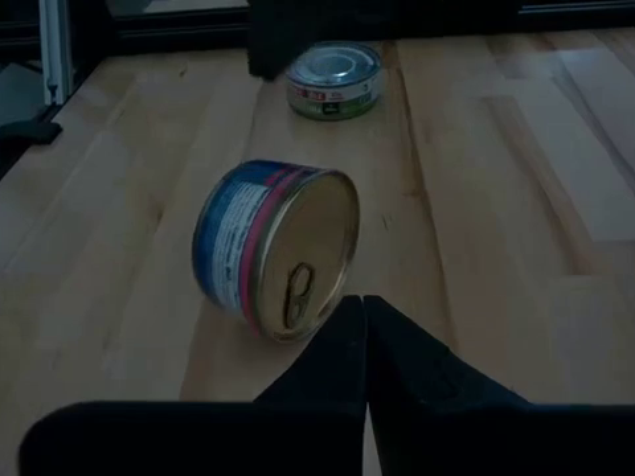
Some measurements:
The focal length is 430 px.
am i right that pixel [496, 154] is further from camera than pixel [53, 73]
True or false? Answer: False.
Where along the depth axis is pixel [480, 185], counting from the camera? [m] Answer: 0.297
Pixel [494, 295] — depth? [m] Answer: 0.234
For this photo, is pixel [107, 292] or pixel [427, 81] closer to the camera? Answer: pixel [107, 292]
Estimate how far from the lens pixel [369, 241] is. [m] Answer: 0.269
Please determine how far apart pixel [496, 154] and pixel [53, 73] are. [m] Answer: 0.427
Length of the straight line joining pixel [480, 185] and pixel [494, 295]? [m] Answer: 0.094
